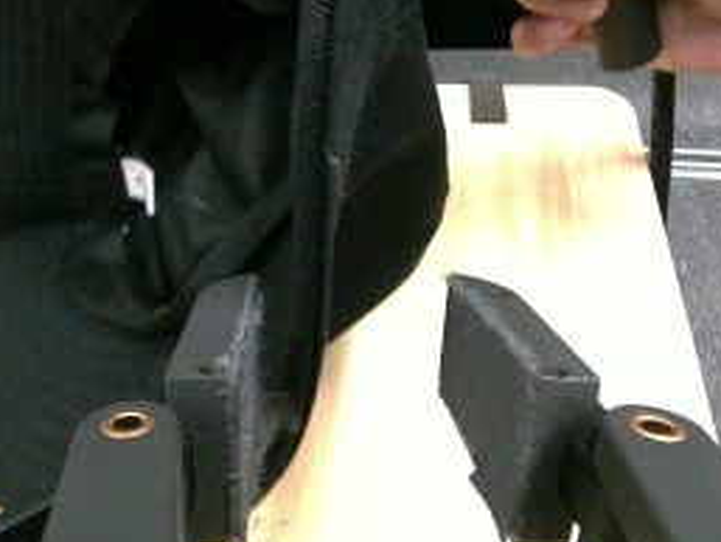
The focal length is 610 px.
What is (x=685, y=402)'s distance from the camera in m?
0.258

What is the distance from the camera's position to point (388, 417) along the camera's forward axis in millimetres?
256

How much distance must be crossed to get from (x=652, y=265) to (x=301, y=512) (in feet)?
0.663

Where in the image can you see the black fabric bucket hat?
[169, 161]

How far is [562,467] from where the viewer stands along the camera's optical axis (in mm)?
79

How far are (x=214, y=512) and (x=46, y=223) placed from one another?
0.281 metres

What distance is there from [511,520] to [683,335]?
0.758 feet

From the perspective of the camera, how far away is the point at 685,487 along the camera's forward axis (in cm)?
6.2

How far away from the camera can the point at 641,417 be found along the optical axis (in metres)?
0.073

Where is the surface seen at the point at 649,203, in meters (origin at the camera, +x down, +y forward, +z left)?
(-0.035, 0.333, -0.149)

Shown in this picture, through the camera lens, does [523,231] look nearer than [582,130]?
Yes

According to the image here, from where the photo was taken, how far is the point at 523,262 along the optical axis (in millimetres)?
309

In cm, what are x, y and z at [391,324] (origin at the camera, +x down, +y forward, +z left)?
(2.5, 28.6, -1.3)

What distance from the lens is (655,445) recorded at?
68 millimetres

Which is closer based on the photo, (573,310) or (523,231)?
(573,310)

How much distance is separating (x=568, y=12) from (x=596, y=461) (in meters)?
0.234

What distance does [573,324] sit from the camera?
0.932 feet

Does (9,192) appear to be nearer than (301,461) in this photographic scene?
No
